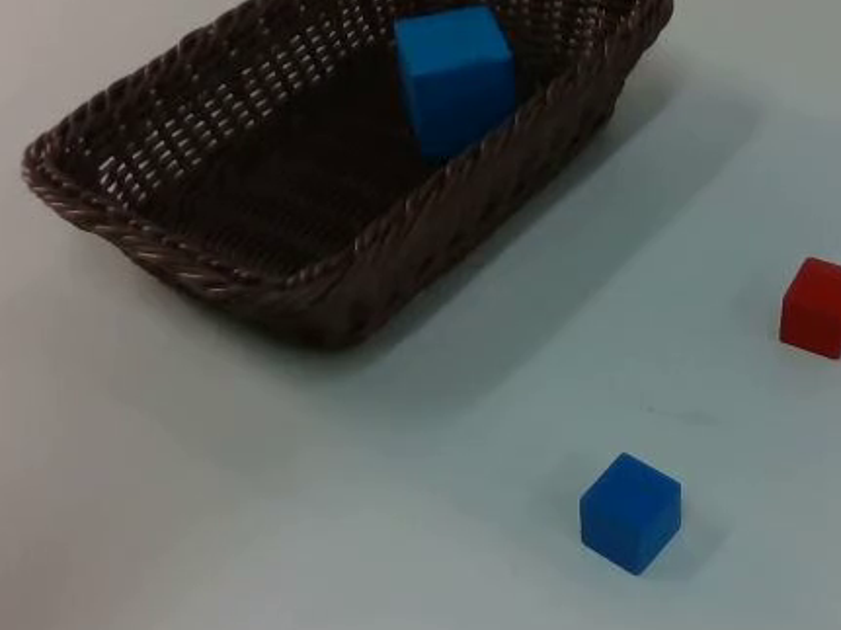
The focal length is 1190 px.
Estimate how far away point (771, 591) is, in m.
0.459
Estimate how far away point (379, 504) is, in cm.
49.4
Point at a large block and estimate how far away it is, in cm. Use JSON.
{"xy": [453, 75], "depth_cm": 58.0}
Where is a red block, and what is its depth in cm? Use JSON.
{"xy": [824, 307], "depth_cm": 52.0}
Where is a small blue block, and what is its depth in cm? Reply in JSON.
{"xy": [629, 511], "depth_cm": 44.8}
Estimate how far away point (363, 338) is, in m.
0.550
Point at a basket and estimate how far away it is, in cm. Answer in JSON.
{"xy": [217, 201], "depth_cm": 60.7}
